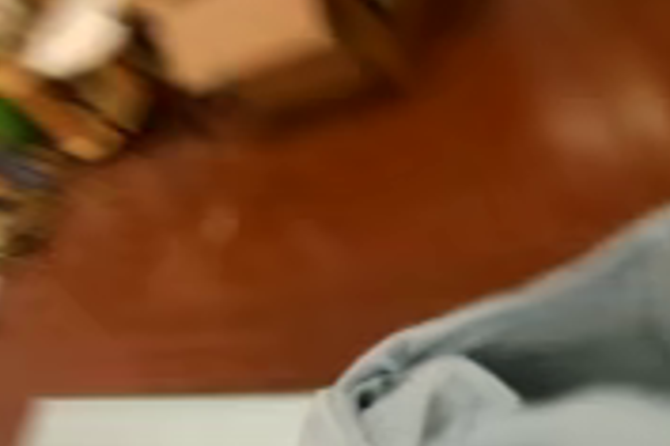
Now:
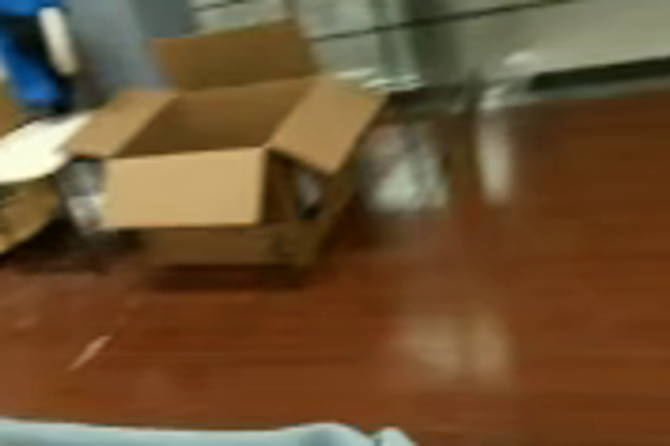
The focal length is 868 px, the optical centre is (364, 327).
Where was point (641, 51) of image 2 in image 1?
out of view
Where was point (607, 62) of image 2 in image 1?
out of view
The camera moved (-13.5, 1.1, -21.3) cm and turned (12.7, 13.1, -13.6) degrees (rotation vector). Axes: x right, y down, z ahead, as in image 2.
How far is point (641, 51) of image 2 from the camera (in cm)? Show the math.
Match in image 1: out of view, so can't triangulate
Depth ≈ 257.2 cm
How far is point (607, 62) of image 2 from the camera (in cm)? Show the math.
Match in image 1: out of view, so can't triangulate
Depth ≈ 263.1 cm
